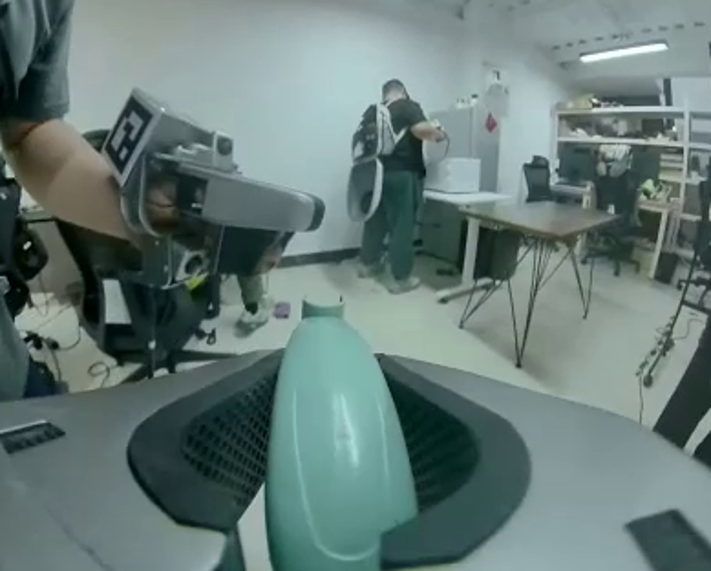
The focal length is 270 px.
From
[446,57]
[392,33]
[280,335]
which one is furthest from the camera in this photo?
[446,57]

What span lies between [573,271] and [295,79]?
3.705m

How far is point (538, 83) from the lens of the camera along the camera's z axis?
325.2 cm

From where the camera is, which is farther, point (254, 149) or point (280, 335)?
point (254, 149)

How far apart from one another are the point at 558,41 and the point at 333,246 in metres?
5.045

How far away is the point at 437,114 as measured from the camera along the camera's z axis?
8.857 ft

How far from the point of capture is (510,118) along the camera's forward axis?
3162 millimetres

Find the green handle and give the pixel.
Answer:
(333,467)

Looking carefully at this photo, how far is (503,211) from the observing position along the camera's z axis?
1.668 meters

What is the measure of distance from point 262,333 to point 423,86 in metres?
3.150

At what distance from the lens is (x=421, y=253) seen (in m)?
3.460

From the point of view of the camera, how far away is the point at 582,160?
3665mm

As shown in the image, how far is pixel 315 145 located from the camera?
251.5 cm

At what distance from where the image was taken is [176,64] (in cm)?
164.2

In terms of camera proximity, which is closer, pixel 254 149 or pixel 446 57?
pixel 254 149

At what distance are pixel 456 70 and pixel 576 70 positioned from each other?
325.0 centimetres

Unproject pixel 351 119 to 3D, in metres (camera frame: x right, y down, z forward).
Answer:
(-0.017, -1.720, 2.542)

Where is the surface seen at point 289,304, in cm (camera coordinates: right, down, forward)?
(-52.7, 16.6, 224.0)
